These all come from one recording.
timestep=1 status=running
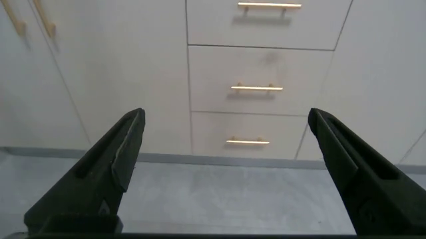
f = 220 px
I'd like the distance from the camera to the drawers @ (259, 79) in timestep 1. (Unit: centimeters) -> 60.6 centimetres
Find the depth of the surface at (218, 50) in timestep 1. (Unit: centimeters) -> 56.0 centimetres
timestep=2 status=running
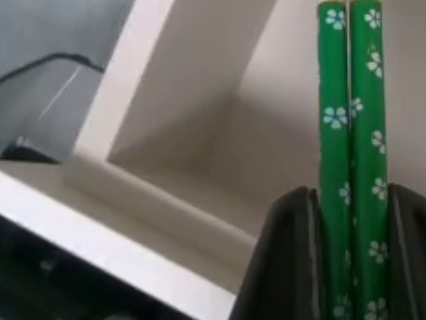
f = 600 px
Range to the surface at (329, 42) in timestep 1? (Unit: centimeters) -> 54.1 centimetres
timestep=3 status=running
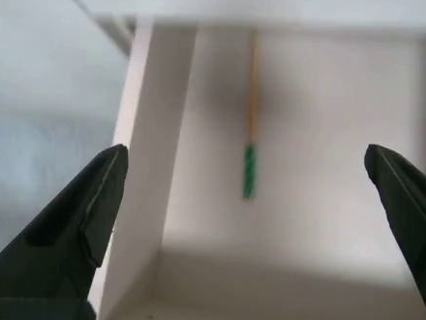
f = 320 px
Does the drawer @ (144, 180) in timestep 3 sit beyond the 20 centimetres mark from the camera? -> yes
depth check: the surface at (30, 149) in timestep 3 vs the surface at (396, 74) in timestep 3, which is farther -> the surface at (30, 149) in timestep 3
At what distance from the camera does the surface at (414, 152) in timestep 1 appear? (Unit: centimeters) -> 77.1 centimetres
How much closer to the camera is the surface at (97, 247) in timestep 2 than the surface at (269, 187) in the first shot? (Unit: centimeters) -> 57.1 centimetres
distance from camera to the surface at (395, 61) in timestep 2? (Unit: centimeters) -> 38.3 centimetres
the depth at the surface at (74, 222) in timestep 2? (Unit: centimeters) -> 24.2 centimetres
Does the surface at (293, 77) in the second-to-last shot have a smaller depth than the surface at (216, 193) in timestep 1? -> yes
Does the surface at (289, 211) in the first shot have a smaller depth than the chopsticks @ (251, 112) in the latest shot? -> no
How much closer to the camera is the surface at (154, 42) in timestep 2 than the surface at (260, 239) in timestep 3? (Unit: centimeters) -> 10.9 centimetres
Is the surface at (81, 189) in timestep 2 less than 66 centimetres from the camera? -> yes
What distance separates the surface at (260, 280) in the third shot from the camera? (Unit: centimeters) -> 37.9 centimetres
